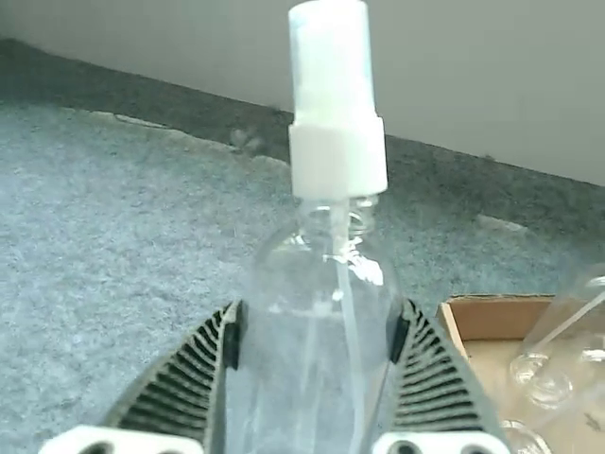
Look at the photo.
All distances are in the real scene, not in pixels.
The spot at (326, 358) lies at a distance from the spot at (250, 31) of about 0.44m.
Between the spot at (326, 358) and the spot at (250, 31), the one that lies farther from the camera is the spot at (250, 31).
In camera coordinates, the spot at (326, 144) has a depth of 0.09m.
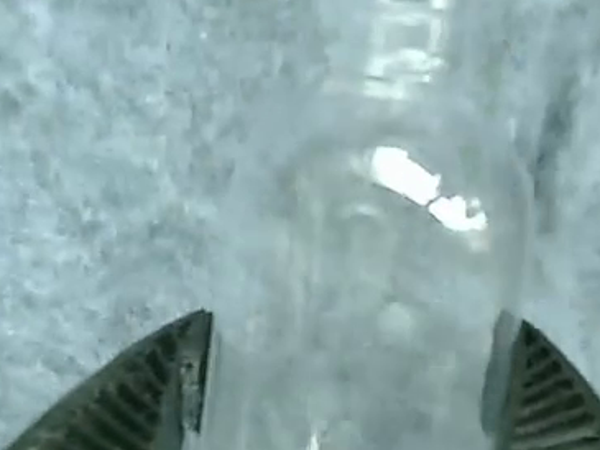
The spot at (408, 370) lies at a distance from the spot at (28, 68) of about 0.08m.
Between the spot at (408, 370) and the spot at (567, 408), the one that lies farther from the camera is the spot at (408, 370).
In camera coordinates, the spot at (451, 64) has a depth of 0.13m.
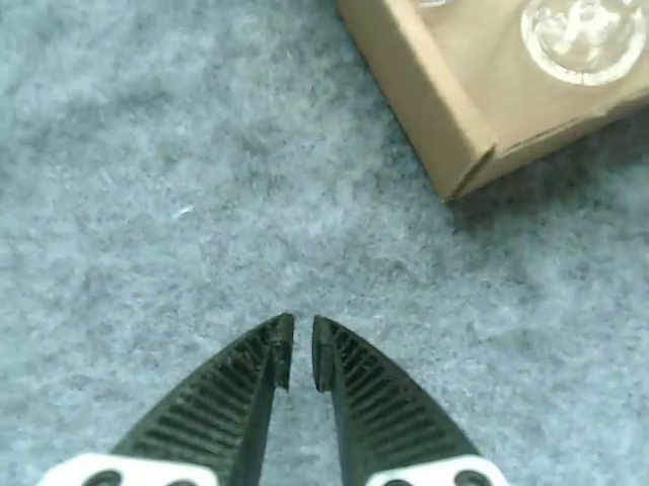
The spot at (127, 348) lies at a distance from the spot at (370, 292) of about 0.08m.
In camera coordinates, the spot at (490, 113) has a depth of 0.15m.
